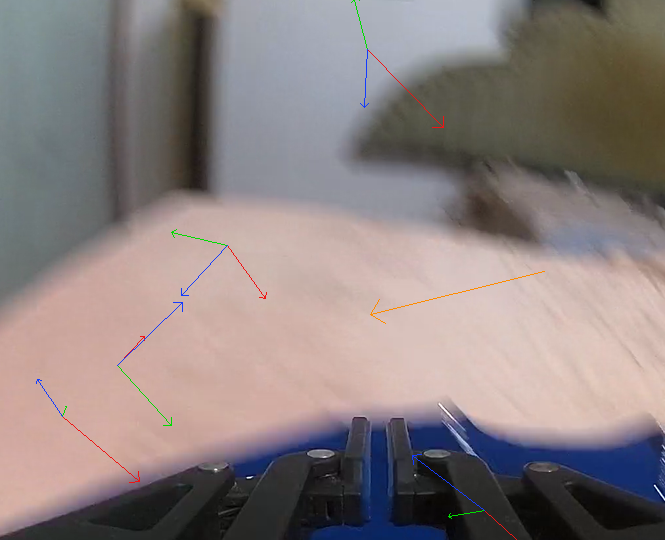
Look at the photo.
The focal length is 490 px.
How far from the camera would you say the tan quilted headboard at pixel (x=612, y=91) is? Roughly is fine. about 1314 mm
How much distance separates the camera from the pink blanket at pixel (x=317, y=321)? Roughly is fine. about 472 mm
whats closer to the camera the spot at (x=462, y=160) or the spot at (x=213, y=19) the spot at (x=213, y=19)
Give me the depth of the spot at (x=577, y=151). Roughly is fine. about 1404 mm
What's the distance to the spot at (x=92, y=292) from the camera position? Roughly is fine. about 493 mm
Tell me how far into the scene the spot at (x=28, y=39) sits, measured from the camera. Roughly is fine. about 842 mm
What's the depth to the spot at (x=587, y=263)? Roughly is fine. about 679 mm
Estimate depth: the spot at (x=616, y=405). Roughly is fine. about 373 mm
